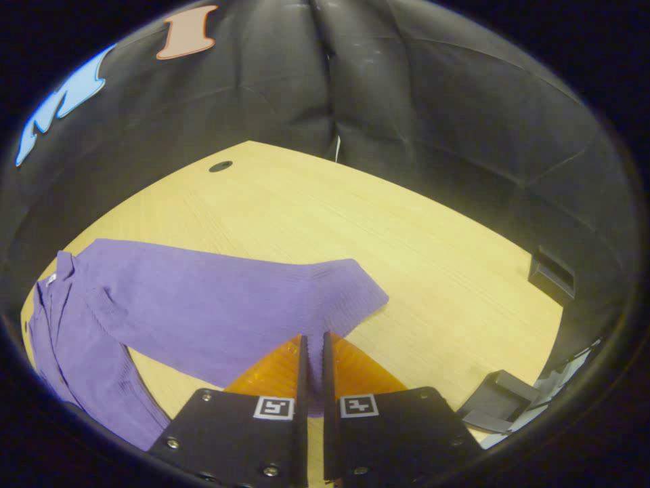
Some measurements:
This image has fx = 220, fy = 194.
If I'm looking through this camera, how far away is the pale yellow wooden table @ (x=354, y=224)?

About 9.1 in from the camera.

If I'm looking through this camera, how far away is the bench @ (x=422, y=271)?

About 7.1 in from the camera.

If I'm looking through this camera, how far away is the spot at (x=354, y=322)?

About 5.9 in from the camera.

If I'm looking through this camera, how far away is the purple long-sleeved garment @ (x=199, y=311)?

About 6.1 in from the camera.

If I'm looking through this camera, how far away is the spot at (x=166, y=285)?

About 6.9 in from the camera.

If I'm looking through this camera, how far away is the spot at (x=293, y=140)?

About 22.4 in from the camera.

